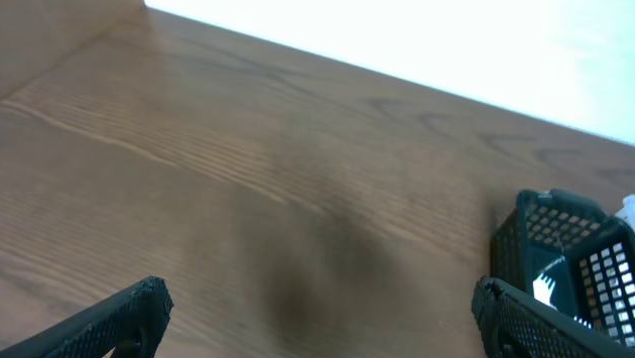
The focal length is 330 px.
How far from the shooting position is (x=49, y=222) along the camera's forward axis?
1.224 ft

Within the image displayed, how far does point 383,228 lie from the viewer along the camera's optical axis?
421mm

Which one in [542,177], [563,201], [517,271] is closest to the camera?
[517,271]

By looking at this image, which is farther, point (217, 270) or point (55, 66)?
point (55, 66)

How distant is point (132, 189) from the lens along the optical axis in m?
0.413

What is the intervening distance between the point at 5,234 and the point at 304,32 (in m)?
0.533

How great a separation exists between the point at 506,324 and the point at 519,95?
24.52 inches

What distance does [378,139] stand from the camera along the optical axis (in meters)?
0.520

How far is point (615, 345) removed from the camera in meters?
0.058

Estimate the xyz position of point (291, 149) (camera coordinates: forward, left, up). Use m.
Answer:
(0.486, 0.038, 0.043)

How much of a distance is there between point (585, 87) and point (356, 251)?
0.489 metres

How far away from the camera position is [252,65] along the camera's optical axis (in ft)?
1.968

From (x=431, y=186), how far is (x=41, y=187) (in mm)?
511

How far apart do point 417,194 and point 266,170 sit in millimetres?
215

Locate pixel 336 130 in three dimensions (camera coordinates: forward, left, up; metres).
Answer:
(0.521, -0.030, 0.077)

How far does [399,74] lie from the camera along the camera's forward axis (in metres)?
0.621

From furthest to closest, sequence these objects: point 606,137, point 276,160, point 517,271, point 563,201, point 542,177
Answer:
point 606,137, point 542,177, point 276,160, point 563,201, point 517,271

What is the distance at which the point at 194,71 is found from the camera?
0.570 meters

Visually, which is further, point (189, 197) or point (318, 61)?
point (318, 61)

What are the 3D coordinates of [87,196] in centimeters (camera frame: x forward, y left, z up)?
(39.9, 28.2, -2.1)

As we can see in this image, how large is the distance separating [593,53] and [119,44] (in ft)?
2.607

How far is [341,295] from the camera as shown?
1.186ft
